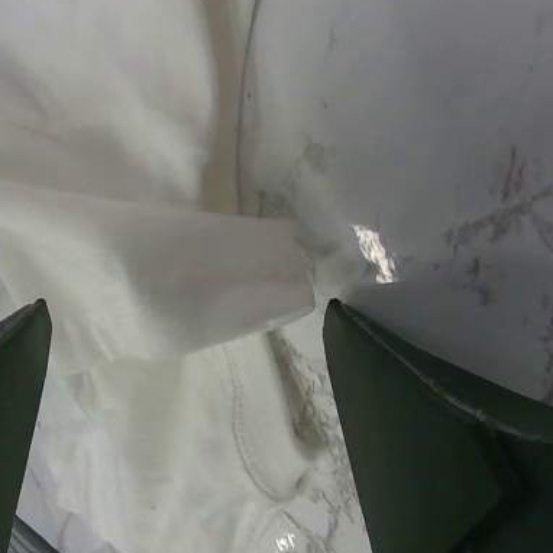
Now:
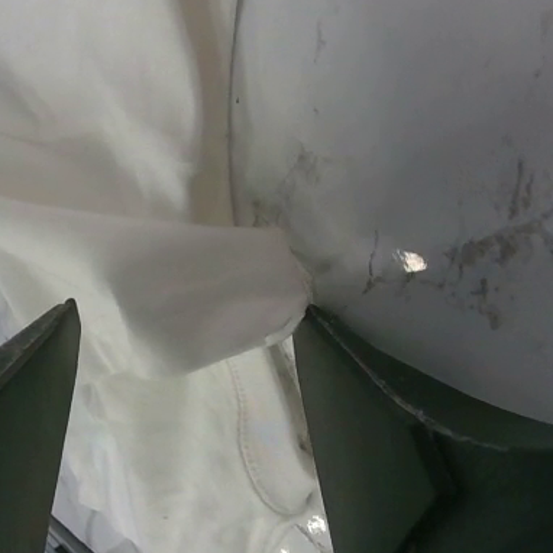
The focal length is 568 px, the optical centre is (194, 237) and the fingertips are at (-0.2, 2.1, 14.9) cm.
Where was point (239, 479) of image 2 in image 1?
[232, 463]
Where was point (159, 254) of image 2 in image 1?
[171, 233]
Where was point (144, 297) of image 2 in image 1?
[152, 280]
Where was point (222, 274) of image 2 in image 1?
[229, 255]
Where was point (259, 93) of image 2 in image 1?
[271, 88]
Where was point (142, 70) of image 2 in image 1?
[160, 63]
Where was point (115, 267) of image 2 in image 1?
[124, 249]
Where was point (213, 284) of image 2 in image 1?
[220, 264]
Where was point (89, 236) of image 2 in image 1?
[98, 220]
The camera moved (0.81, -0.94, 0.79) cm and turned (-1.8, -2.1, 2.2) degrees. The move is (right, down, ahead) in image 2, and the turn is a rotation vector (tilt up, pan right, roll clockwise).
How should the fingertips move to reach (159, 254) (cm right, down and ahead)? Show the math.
In image 1: (171, 233)
Lens distortion: small
Without the rotation = (171, 233) rotated by (1.8, 2.1, -2.2) degrees = (191, 216)
Shift in y = 216 − 254 = -38 px
Pixels from centre = 216 − 237 = -21 px
Depth = (focal length × move down − pixels from centre × move ahead) ÷ shift = (568 × (-0.94) − (-21) × 0.79) ÷ (-38) = (-533.92 − (-16.59)) ÷ (-38) = -517.33 ÷ (-38) = 13.6 cm
Right of the camera = (x − centre x) × depth ÷ focal length = (159 − 194) × 13.6 ÷ 568 = -0.8 cm
Down from the camera = (y − centre y) × depth ÷ focal length = (254 − 237) × 13.6 ÷ 568 = 0.4 cm
From the fingertips = (right, down, depth) − fingertips = (-0.8, 0.4, 13.6) − (-0.2, 2.1, 14.9) = (-0.6, -1.7, -1.3) cm
Is that point where the fingertips would close? no
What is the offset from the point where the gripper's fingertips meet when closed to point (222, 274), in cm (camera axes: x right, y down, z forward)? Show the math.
In image 1: (229, 255)
Lens distortion: small
Without the rotation = (229, 255) rotated by (1.8, 2.1, -2.2) degrees = (250, 235)
Shift in y = 235 − 274 = -39 px
Pixels from centre = 235 − 237 = -2 px
Depth = (focal length × move down − pixels from centre × move ahead) ÷ shift = (568 × (-0.94) − (-2) × 0.79) ÷ (-39) = (-533.92 − (-1.58)) ÷ (-39) = -532.34 ÷ (-39) = 13.6 cm
Right of the camera = (x − centre x) × depth ÷ focal length = (222 − 194) × 13.6 ÷ 568 = 0.7 cm
Down from the camera = (y − centre y) × depth ÷ focal length = (274 − 237) × 13.6 ÷ 568 = 0.9 cm
From the fingertips = (right, down, depth) − fingertips = (0.7, 0.9, 13.6) − (-0.2, 2.1, 14.9) = (0.9, -1.2, -1.3) cm
Is that point where the fingertips would close? maybe
